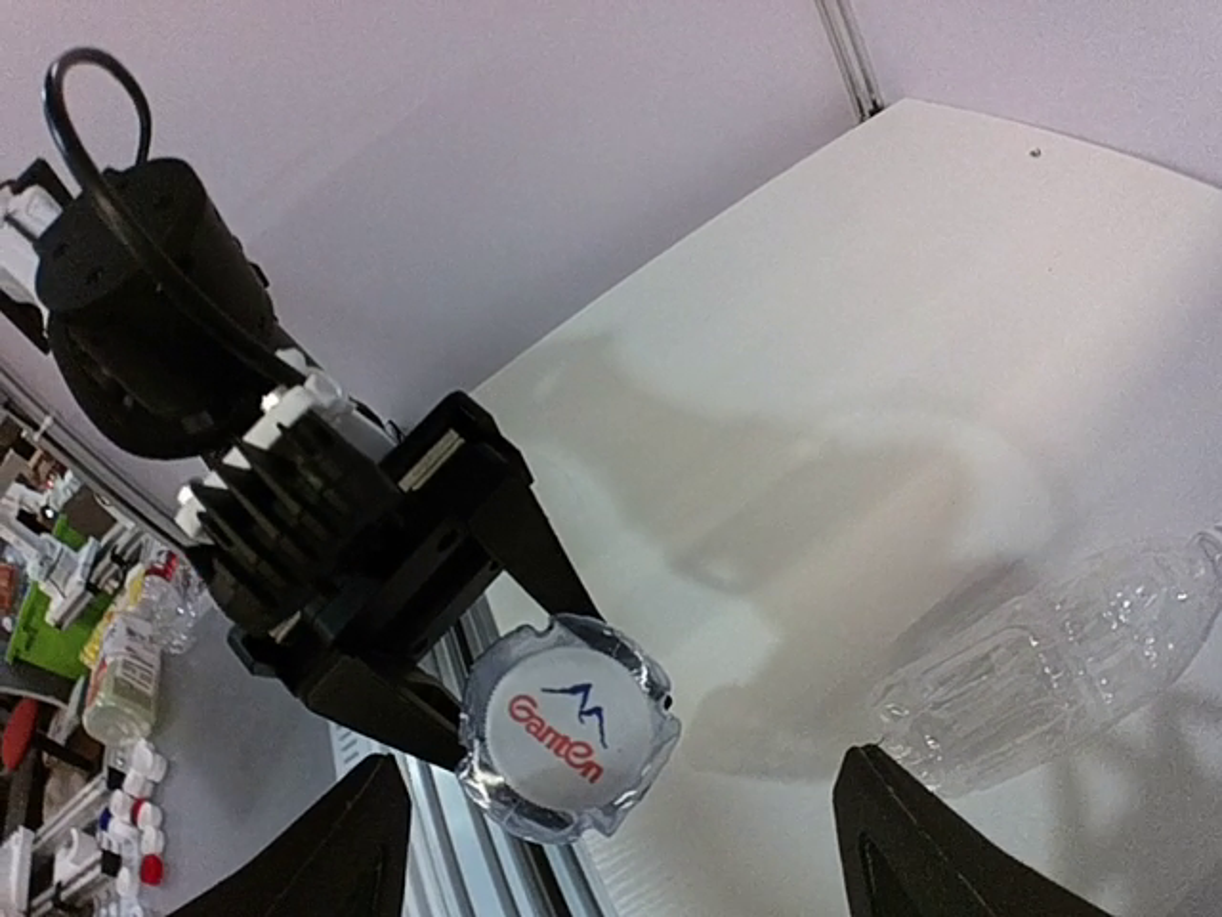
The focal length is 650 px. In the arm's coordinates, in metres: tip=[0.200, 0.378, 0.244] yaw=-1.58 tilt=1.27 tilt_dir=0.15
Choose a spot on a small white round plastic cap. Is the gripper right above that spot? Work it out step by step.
Small white round plastic cap: at (569, 726)
Going straight down, the gripper lands at: (860, 891)
Offset right in the image ≈ -0.016 m
Offset up in the image ≈ 0.019 m
Image right, in the arm's axes = (cos(yaw), sin(yaw)) = (cos(-1.58), sin(-1.58)) = (-0.009, -1.000)
Image up, in the arm's axes = (-sin(yaw), cos(yaw)) = (1.000, -0.009)
Move = offset right * image right + offset up * image up = -0.016 * (-0.009, -1.000) + 0.019 * (1.000, -0.009) = (0.019, 0.016) m
Target = tip + move = (0.200, 0.378) + (0.019, 0.016) = (0.219, 0.394) m
Length of the move = sqrt(0.019^2 + 0.016^2) = 0.025 m
Lined up (within 0.02 m)? 0.025 >= 0.02, so no
